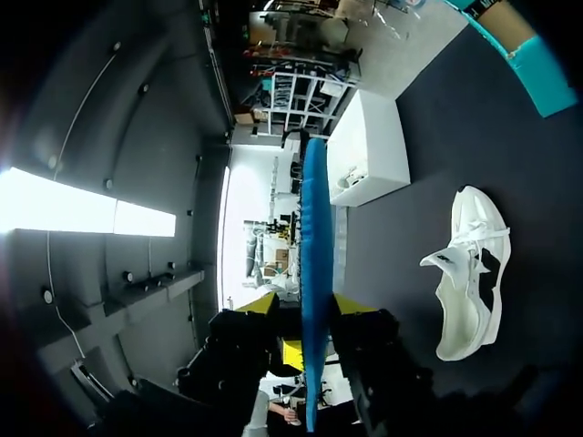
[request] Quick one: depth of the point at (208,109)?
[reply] ~11.0 ft
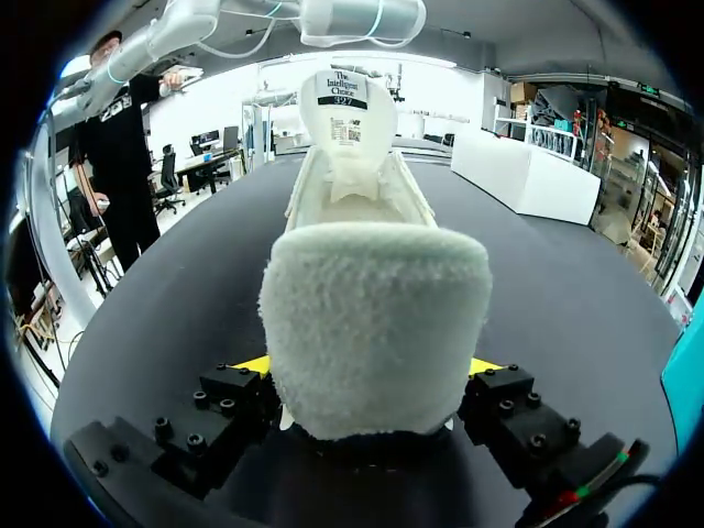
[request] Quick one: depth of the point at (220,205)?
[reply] ~1.3 ft
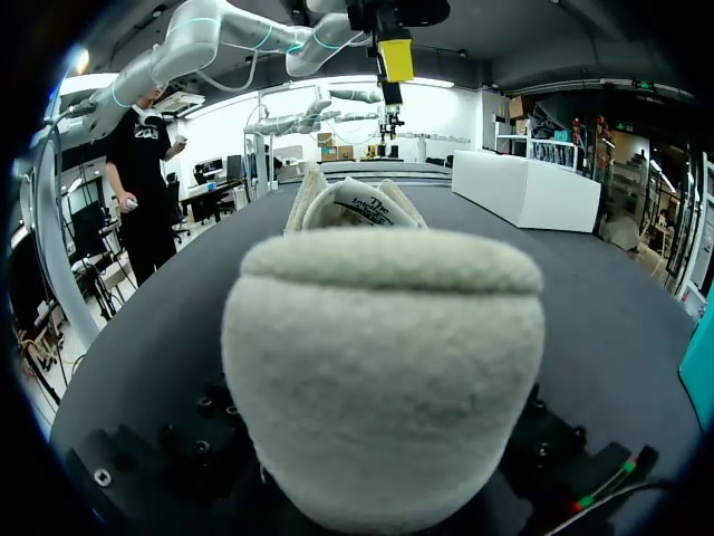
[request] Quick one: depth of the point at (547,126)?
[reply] ~7.4 ft
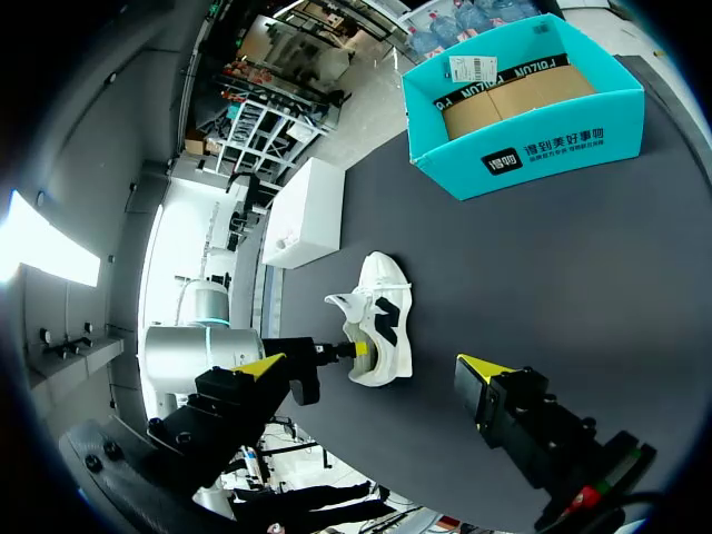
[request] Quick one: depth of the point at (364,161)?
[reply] ~2.3 ft
